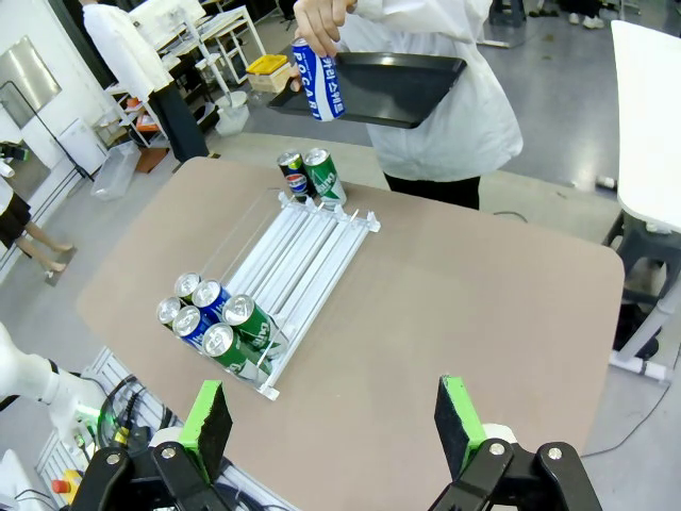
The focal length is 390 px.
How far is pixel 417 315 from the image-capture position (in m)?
0.62

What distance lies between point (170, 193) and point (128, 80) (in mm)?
1480

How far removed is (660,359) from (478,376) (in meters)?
1.33

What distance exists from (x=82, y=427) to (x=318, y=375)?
681mm

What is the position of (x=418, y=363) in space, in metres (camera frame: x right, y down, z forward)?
(0.117, 0.148, 0.569)

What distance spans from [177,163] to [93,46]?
2.14 metres

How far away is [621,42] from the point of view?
0.96 m

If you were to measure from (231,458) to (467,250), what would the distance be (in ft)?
1.75

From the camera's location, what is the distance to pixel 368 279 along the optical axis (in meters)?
0.68

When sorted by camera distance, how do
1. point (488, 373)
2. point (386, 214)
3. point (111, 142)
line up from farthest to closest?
point (111, 142) > point (386, 214) > point (488, 373)

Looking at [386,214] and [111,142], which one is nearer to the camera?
[386,214]

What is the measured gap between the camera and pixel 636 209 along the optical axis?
604 mm

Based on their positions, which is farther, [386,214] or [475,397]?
[386,214]

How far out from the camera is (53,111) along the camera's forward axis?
3.14 metres

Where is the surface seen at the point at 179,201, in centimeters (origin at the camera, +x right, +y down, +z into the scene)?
(-45.3, -17.9, 100.7)

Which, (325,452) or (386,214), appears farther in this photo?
(386,214)

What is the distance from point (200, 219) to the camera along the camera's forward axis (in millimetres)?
927

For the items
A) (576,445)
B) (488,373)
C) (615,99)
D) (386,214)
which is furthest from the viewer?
(615,99)

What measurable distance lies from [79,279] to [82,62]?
264.3cm

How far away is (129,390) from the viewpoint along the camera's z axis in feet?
2.84

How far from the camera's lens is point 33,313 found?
2513mm

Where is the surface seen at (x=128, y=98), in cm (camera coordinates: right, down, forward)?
(-198.7, -155.7, 299.0)

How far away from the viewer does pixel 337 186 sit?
29.98 inches
